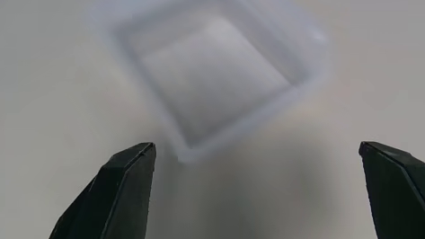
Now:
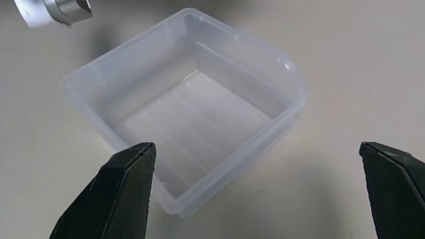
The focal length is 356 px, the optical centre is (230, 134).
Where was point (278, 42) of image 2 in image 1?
[306, 2]
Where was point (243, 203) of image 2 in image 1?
[250, 160]
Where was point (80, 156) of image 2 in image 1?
[96, 86]
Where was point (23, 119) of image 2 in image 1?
[38, 34]
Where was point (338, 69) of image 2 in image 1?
[361, 43]
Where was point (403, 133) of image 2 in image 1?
[410, 121]
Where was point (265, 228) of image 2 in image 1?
[268, 187]
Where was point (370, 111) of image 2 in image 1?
[383, 93]
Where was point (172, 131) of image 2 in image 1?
[191, 77]
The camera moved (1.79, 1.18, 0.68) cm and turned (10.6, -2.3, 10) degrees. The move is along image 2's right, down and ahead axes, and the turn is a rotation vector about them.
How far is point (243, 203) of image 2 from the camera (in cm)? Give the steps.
Match in image 1: (250, 160)
Lens distortion: small
Corrected for the turn = (250, 160) rotated by (-10.6, 2.3, -10) degrees = (275, 222)
Parallax in x = 275 - 243 = 32 px
Pixels from centre = 275 - 230 = 45 px
Depth = (focal length · move right - pixels from centre · move ahead) / parallax = (356 · 1.79 - 45 · 0.68) / 32 = (637.24 - 30.6) / 32 = 606.64 / 32 = 19.0 cm
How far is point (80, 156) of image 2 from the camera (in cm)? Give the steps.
Match in image 1: (96, 86)
Lens distortion: small
Corrected for the turn = (96, 86) rotated by (-10.6, 2.3, -10) degrees = (112, 174)
Parallax in x = 112 - 80 = 32 px
Pixels from centre = 112 - 230 = -118 px
Depth = (focal length · move right - pixels from centre · move ahead) / parallax = (356 · 1.79 - (-118) · 0.68) / 32 = (637.24 - (-80.24)) / 32 = 717.48 / 32 = 22.4 cm
